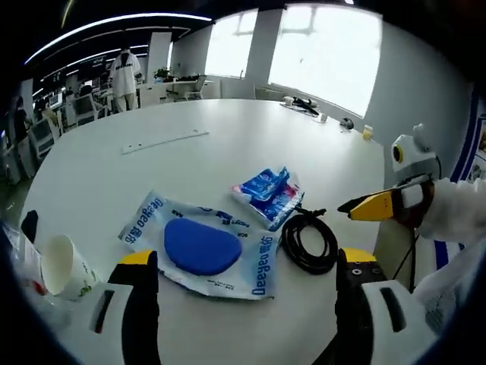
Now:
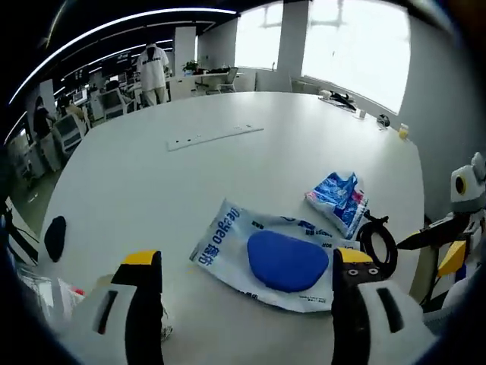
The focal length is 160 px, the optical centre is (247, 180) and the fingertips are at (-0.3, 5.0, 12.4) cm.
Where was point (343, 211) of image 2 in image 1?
[267, 203]
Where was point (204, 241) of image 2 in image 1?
[130, 224]
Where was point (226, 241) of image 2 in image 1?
[148, 225]
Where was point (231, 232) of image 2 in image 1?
[153, 218]
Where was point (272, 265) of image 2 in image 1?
[185, 249]
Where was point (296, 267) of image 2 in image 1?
[206, 252]
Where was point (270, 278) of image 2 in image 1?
[180, 259]
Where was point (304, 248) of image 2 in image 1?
[217, 236]
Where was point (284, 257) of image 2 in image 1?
[195, 242]
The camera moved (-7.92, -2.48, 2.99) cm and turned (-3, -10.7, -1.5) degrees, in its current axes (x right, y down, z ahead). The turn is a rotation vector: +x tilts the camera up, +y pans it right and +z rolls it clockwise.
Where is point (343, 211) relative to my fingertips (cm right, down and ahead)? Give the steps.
Match in image 1: (267, 203)
Lens distortion: too large to triangulate
Depth ≈ 23.5 cm
Right of the camera ≈ 16.5 cm
Down from the camera ≈ 5.2 cm
Offset = (right, down, depth) - fingertips = (16.5, 5.2, 23.5) - (-0.3, 5.0, 12.4) = (16.8, 0.2, 11.1) cm
Is that point where the fingertips would close? no
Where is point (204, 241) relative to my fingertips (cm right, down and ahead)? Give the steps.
Match in image 1: (130, 224)
Lens distortion: too large to triangulate
Depth ≈ 17.9 cm
Right of the camera ≈ -5.1 cm
Down from the camera ≈ 7.3 cm
Offset = (right, down, depth) - fingertips = (-5.1, 7.3, 17.9) - (-0.3, 5.0, 12.4) = (-4.8, 2.3, 5.5) cm
Is that point where the fingertips would close? no
